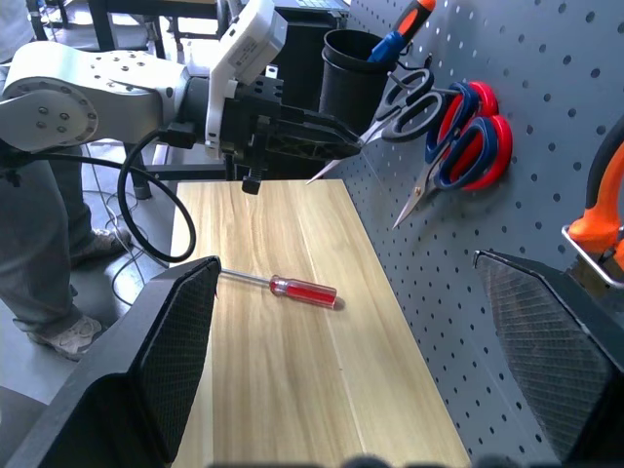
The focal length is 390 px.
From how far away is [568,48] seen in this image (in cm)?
24.3

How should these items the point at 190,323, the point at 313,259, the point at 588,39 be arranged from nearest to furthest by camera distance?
the point at 190,323 < the point at 588,39 < the point at 313,259

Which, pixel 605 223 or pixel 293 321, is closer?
pixel 605 223

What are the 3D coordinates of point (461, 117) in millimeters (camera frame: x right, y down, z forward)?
(124, -94, 308)

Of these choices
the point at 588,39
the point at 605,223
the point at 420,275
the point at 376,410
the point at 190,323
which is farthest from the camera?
the point at 420,275

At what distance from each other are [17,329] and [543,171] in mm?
1380

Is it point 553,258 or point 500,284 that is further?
point 553,258

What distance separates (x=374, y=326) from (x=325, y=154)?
239 mm

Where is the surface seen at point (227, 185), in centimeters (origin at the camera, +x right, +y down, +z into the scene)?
(-14.0, -8.5, 67.8)

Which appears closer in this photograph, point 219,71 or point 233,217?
point 219,71

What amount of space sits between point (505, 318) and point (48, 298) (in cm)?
111.9

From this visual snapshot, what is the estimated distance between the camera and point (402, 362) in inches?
16.96

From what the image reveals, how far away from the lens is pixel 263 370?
0.408 metres

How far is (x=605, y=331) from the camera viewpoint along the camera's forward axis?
6.4 centimetres

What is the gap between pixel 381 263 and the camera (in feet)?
1.803

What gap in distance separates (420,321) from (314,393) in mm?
148

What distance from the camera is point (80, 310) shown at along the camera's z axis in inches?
43.31

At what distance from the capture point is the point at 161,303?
73mm

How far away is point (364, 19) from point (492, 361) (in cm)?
53.9

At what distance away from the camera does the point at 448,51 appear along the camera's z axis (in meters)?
0.374

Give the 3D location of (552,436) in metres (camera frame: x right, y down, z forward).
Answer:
(0.048, 0.039, 0.074)

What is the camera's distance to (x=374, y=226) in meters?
0.578

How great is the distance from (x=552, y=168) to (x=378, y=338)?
27.1cm
